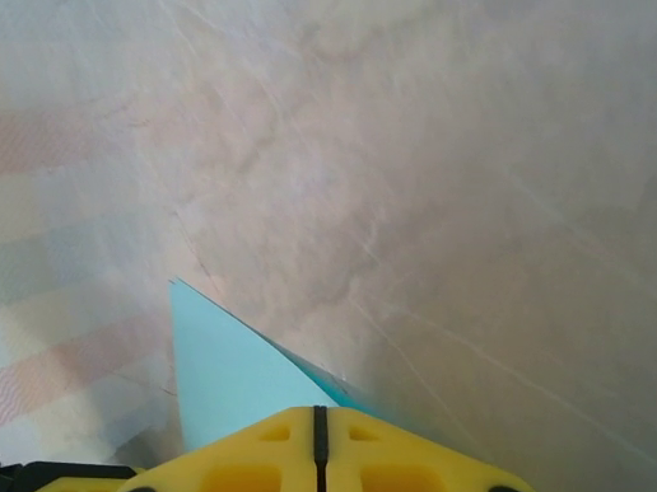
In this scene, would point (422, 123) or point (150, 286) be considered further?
point (150, 286)

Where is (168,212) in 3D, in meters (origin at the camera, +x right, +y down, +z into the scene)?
(-0.041, -0.009, 0.128)

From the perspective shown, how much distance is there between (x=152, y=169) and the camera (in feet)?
0.417

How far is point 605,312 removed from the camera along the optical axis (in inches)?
2.50

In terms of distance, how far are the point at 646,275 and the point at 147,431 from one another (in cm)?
18.1

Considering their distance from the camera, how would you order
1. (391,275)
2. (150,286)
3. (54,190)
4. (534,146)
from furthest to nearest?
(54,190), (150,286), (391,275), (534,146)

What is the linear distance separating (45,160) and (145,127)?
77 mm

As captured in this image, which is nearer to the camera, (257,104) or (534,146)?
(534,146)

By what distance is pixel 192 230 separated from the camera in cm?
12.2

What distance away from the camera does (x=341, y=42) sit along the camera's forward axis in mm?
77

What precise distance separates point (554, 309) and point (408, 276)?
23mm

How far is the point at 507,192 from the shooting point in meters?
0.067

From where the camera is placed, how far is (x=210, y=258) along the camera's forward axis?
0.121m

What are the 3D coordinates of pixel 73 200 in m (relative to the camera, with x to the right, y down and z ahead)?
(-0.088, -0.016, 0.170)

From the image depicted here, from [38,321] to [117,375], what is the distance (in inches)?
3.33

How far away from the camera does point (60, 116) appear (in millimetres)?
156

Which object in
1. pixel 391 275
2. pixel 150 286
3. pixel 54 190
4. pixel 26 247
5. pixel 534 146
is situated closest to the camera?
pixel 534 146

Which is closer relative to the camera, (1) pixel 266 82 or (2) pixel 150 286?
(1) pixel 266 82

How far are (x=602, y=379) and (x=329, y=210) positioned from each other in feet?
0.162

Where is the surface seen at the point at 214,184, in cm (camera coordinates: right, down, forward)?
(-2.5, -1.4, 11.1)

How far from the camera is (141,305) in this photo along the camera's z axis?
0.157 metres

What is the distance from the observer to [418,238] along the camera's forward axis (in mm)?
79

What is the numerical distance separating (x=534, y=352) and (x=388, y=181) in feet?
0.109
